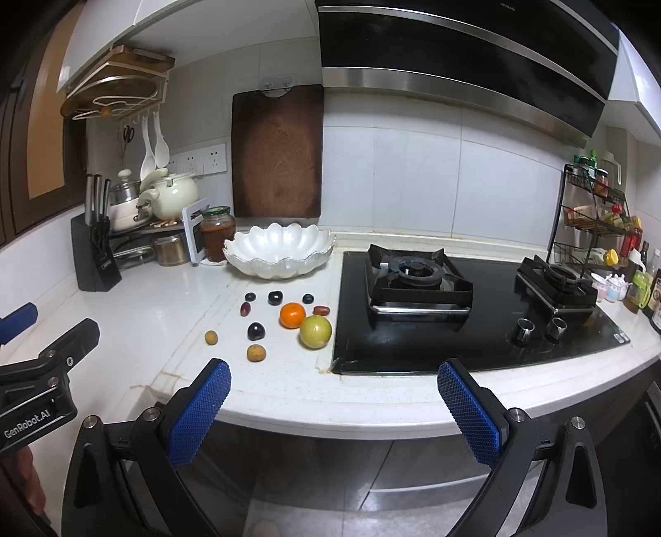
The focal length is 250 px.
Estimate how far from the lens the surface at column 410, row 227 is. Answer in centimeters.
73.4
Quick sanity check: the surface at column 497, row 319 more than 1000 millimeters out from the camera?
no
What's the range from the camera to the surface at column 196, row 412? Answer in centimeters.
7.2
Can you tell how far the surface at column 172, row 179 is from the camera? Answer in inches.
22.1
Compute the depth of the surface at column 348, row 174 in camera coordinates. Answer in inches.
26.5
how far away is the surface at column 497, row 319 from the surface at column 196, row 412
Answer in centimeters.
51.5
